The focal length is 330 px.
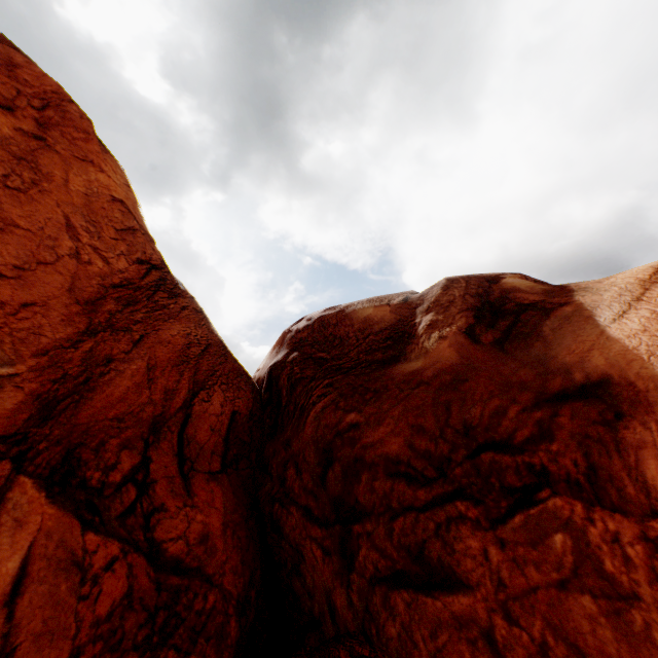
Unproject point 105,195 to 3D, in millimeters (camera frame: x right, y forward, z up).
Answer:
(-6436, 9469, 3832)

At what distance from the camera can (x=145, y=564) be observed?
20.8 ft

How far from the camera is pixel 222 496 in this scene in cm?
892

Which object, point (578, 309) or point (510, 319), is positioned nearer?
point (578, 309)

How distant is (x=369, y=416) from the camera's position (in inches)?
348

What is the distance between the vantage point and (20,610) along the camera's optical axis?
4324 mm

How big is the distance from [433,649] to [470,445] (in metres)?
3.62

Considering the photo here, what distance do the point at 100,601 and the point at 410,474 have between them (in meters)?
5.97

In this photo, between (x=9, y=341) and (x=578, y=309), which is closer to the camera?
(x=9, y=341)

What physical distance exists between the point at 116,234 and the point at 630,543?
1279 cm

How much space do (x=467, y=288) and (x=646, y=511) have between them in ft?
22.1

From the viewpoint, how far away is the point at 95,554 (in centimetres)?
539

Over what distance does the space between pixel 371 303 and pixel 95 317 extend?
8.85 meters

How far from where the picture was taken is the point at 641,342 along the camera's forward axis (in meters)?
6.21

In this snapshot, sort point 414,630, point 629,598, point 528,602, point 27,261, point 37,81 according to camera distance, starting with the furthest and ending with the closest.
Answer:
point 37,81 → point 27,261 → point 414,630 → point 528,602 → point 629,598

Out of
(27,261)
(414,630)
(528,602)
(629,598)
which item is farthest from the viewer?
(27,261)

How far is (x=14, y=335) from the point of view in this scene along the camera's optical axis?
6.47m

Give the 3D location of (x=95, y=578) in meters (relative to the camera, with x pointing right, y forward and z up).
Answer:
(-3.75, 5.27, -3.99)

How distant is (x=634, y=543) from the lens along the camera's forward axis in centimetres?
477

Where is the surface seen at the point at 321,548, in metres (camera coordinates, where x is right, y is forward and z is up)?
(-0.19, 8.20, -5.47)

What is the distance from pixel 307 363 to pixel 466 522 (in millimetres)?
7339

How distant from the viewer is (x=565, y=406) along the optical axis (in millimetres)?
6719

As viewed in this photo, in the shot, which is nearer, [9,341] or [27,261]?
[9,341]
